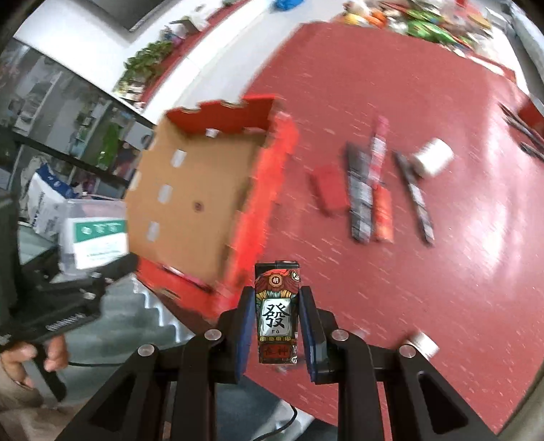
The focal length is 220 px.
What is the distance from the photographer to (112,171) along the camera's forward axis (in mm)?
1206

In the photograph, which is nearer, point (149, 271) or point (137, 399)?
point (137, 399)

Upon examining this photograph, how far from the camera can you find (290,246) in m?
0.29

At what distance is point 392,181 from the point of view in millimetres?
264

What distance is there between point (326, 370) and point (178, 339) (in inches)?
45.96

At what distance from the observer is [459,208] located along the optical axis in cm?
21.9

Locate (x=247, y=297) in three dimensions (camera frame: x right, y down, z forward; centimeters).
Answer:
(-1.2, 3.7, 10.3)

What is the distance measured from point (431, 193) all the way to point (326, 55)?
0.35m

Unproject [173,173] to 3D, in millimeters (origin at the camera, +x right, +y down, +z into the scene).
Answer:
(-197, -97, 410)

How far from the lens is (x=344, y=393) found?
49 mm

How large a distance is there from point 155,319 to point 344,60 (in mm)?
1329

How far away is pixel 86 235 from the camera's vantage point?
0.13 metres

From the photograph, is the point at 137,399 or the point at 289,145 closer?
the point at 137,399

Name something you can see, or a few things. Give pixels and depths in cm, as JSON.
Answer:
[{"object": "large printed character", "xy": [277, 313], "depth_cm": 10.8}, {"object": "flat red card", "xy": [329, 191], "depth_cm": 28.7}, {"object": "white bottle", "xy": [433, 157], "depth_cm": 22.2}]

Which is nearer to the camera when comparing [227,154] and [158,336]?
[227,154]

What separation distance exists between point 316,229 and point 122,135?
1.50 meters

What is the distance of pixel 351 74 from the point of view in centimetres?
32.8

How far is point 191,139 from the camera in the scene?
1.369 feet
